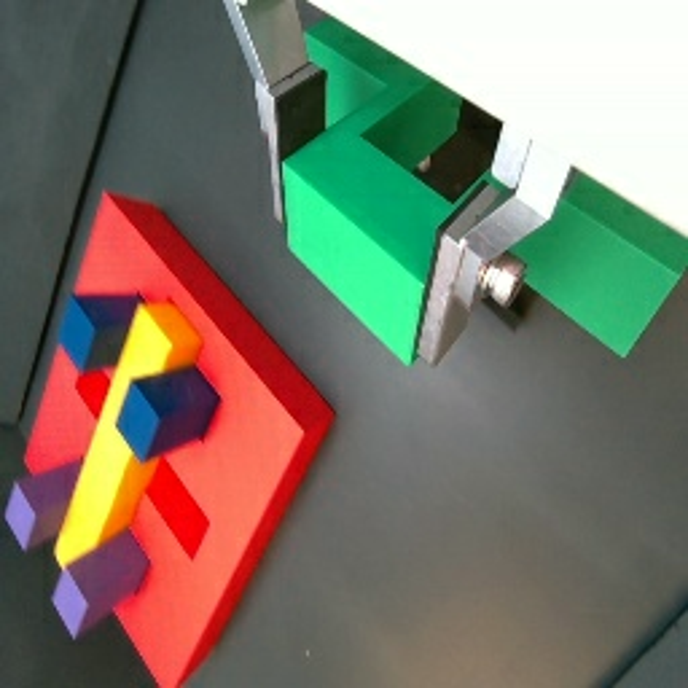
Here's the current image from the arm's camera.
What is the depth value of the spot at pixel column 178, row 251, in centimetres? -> 35.3cm
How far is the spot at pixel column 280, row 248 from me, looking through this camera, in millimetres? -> 342mm
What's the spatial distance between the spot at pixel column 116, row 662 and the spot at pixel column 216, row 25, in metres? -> 0.463m
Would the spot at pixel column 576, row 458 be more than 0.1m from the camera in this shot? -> Yes
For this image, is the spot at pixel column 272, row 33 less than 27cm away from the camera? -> Yes
